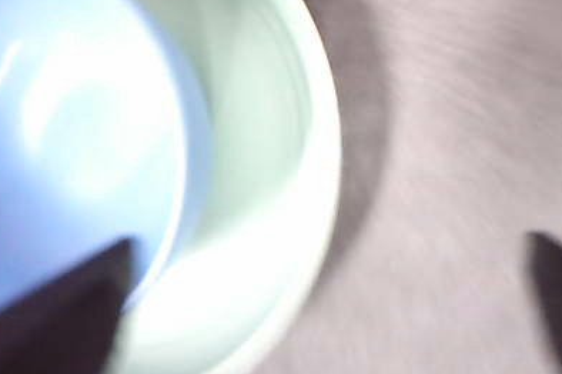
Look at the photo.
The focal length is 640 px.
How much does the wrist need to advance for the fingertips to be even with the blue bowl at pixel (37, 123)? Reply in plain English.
Ignoring sideways offset, the blue bowl at pixel (37, 123) is ahead of the fingertips along the tool axis by 11.9 cm.
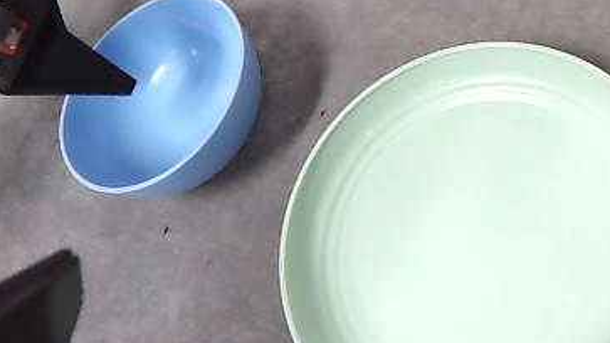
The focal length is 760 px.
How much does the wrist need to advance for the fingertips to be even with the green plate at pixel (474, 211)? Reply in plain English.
Ignoring sideways offset, the green plate at pixel (474, 211) is ahead of the fingertips along the tool axis by 22.7 cm.
